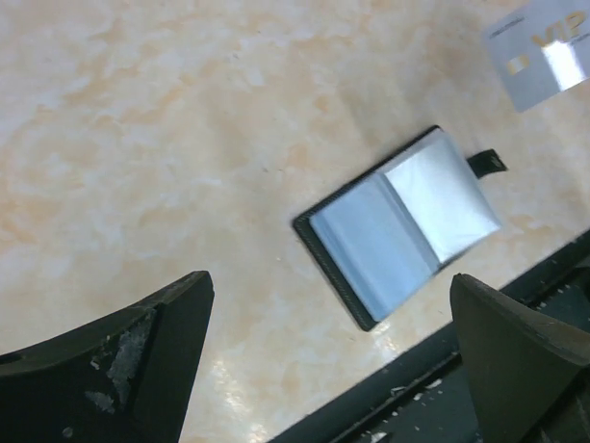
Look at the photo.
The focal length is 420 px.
Prompt: How far in front of the tool tip does the white VIP card sit along the gripper's pointing direction, ignoring sideways offset, in centimetres? Tell me briefly.
Response: 14.9 centimetres ahead.

Prompt: Sideways move to line up with the white VIP card, please. I need it in centimetres. Tell me briefly.
Response: Around 13.1 centimetres right.

